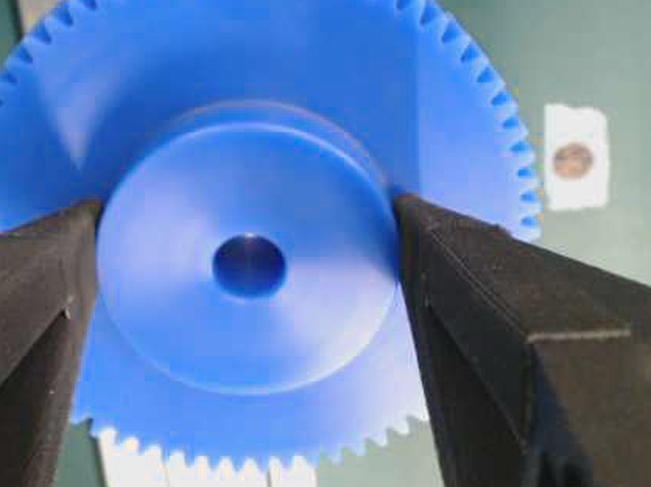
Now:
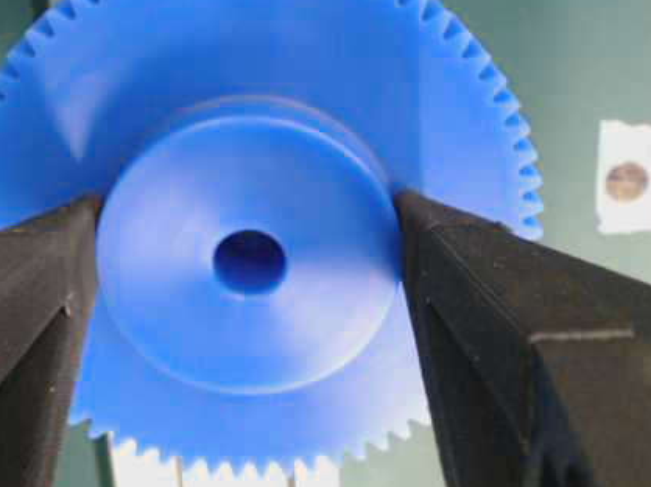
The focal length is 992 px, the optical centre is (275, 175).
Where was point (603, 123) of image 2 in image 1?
[549, 106]
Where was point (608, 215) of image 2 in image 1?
[556, 193]
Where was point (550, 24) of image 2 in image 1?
[493, 15]
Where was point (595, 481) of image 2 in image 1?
on the gripper
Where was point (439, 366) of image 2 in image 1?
on the gripper
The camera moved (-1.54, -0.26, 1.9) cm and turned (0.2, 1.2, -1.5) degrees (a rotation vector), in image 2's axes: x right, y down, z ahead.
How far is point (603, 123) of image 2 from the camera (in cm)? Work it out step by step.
In image 1: (549, 106)
Lens distortion: small
With the camera's turn undone = (549, 106) rotated by (-0.2, -1.2, 1.5) degrees = (528, 117)
Parallax in x = 528 - 603 = -75 px
Pixels from centre = 528 - 275 = 253 px
Depth = (focal length · move right - pixels from centre · move ahead) / parallax = (992 · (-1.54) - 253 · 1.9) / (-75) = (-1527.68 - 480.7) / (-75) = -2008.38 / (-75) = 26.8 cm
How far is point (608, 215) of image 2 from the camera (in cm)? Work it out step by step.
In image 1: (556, 193)
Lens distortion: small
With the camera's turn undone = (556, 193) rotated by (-0.2, -1.2, 1.5) degrees = (533, 203)
Parallax in x = 533 - 608 = -75 px
Pixels from centre = 533 - 275 = 258 px
Depth = (focal length · move right - pixels from centre · move ahead) / parallax = (992 · (-1.54) - 258 · 1.9) / (-75) = (-1527.68 - 490.2) / (-75) = -2017.88 / (-75) = 26.9 cm
